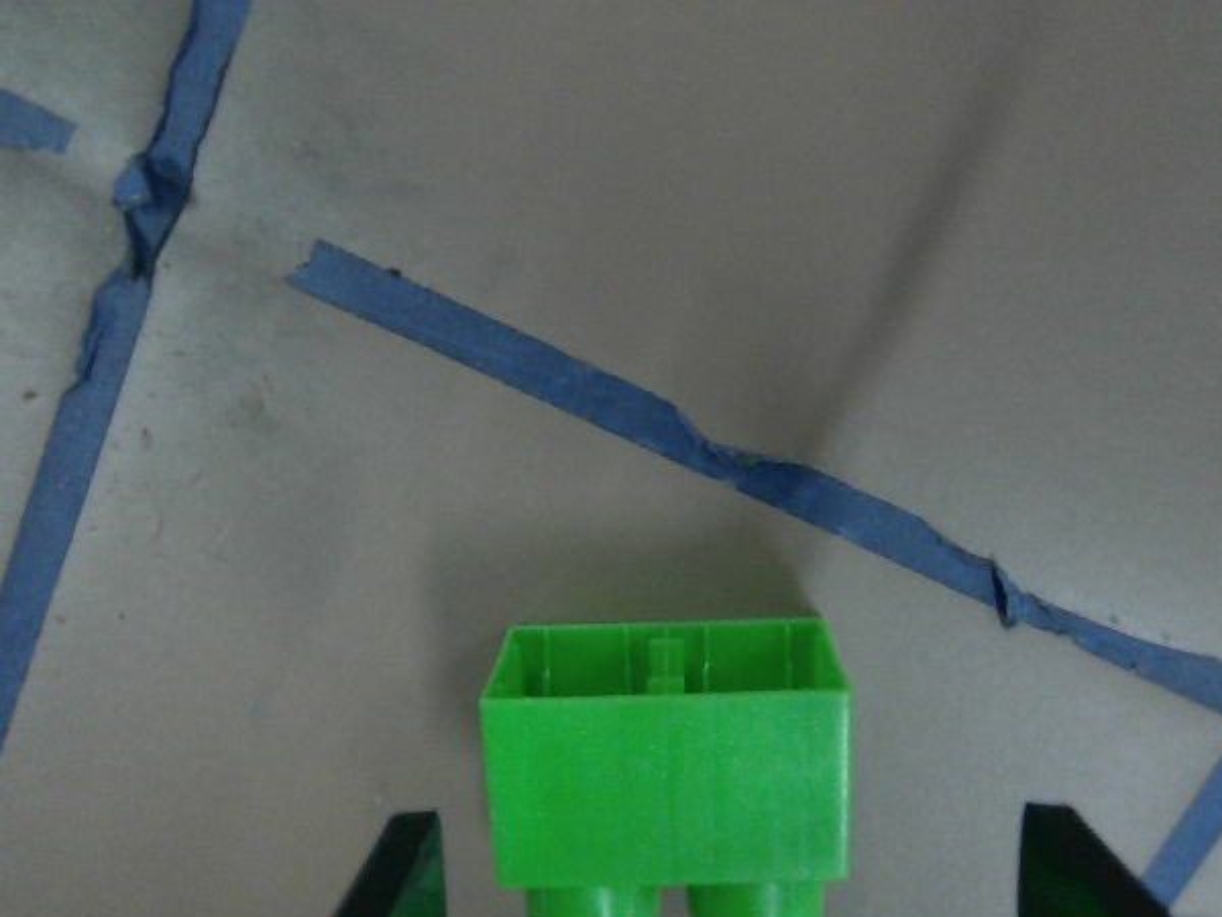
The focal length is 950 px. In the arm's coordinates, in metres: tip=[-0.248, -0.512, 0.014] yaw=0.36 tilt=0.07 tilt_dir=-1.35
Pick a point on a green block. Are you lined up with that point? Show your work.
Green block: at (677, 752)
Going straight down, the gripper lands at: (724, 818)
Offset right in the image ≈ -0.007 m
Offset up in the image ≈ 0.012 m
Image right, in the arm's axes = (cos(yaw), sin(yaw)) = (cos(0.36), sin(0.36)) = (0.936, 0.352)
Image up, in the arm's axes = (-sin(yaw), cos(yaw)) = (-0.352, 0.936)
Move = offset right · image right + offset up · image up = -0.007 · (0.936, 0.352) + 0.012 · (-0.352, 0.936) = (-0.011, 0.009) m
Goal = tip + move = (-0.248, -0.512) + (-0.011, 0.009) = (-0.259, -0.503) m
Distance to move = √((-0.011)² + 0.009²) = 0.014 m
Lined up (within 0.02 m)? 0.014 < 0.02, so yes
